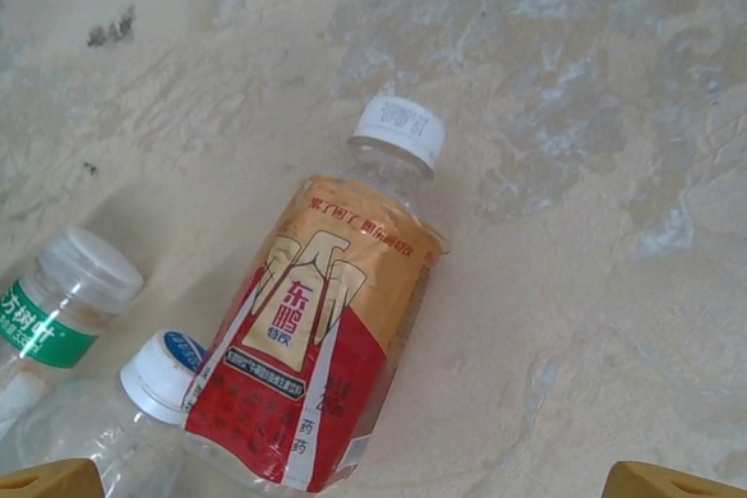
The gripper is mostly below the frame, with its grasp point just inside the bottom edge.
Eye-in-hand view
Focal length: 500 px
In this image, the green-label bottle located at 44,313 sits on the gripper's left.
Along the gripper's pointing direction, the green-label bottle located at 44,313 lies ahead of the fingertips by 4 in.
